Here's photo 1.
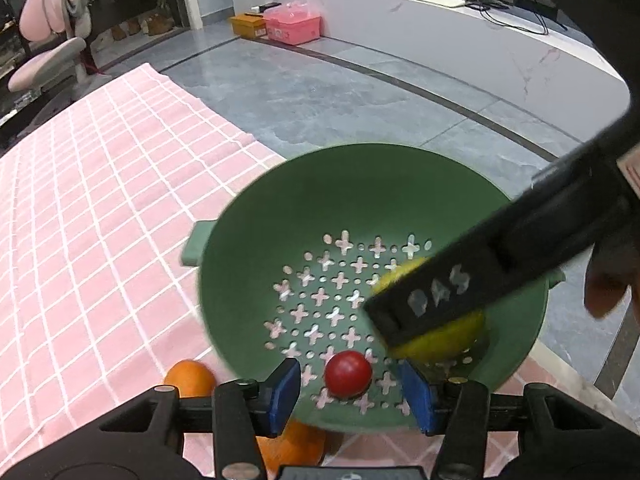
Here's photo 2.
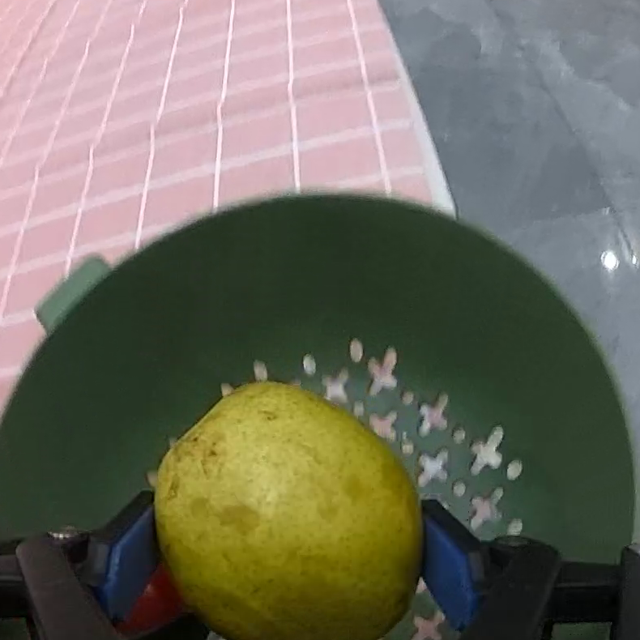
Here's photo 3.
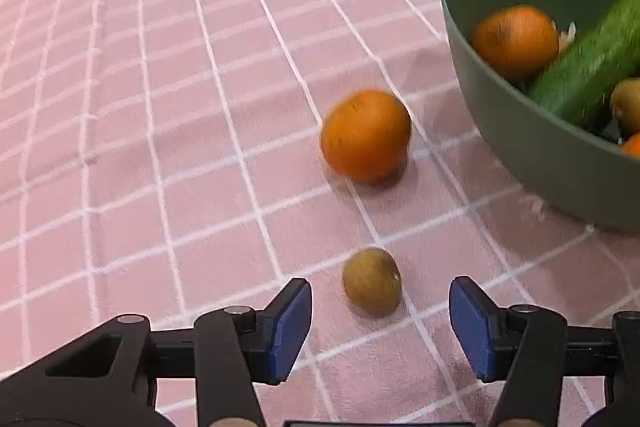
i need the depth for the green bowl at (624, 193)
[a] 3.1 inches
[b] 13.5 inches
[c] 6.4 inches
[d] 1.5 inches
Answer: [c]
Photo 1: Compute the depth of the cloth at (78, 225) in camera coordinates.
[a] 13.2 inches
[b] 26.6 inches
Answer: [a]
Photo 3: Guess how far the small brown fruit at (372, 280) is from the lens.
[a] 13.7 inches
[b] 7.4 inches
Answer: [b]
